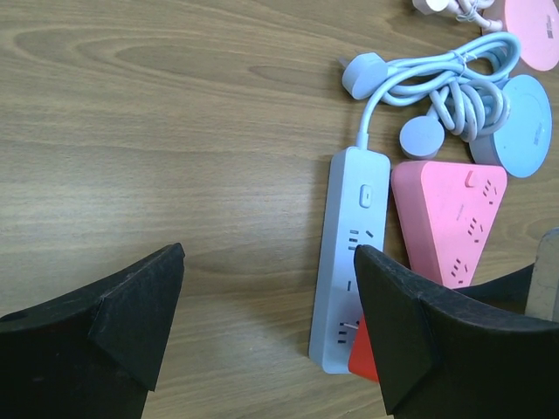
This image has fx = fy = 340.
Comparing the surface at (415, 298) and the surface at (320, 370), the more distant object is the surface at (320, 370).
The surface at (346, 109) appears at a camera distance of 30.1cm.
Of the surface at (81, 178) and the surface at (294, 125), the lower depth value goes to the surface at (81, 178).
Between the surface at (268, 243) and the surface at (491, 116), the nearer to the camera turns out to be the surface at (268, 243).
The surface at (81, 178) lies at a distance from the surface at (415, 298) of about 21.5cm.
